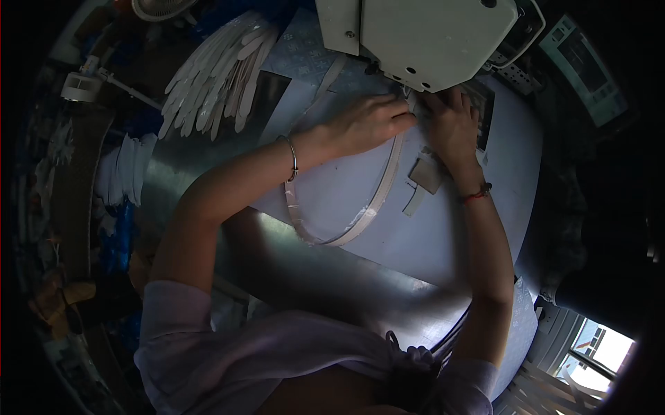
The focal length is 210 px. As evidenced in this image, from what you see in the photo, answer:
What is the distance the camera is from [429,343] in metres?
0.307

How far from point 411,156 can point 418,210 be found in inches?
3.24

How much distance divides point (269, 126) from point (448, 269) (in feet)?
1.219

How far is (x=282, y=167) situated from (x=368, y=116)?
0.124 m

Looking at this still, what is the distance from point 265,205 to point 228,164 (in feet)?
0.284

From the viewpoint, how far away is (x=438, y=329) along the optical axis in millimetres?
306

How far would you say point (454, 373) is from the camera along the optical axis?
0.583 ft

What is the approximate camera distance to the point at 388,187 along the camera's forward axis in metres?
0.228

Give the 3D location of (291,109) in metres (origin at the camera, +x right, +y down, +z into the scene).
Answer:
(-0.072, -0.153, 0.305)

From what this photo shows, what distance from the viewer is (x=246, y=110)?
1.014 feet

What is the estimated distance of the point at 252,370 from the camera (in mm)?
149

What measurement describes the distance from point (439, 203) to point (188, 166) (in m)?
0.446

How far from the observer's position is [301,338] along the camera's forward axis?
209 millimetres

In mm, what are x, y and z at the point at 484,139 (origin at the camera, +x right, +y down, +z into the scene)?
(252, -116, 290)

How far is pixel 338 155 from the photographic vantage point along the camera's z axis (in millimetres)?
278

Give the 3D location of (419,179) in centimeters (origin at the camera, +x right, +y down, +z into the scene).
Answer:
(12.2, -4.1, 30.4)

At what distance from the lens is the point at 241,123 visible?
1.035 feet

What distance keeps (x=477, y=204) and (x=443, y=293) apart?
0.169 meters
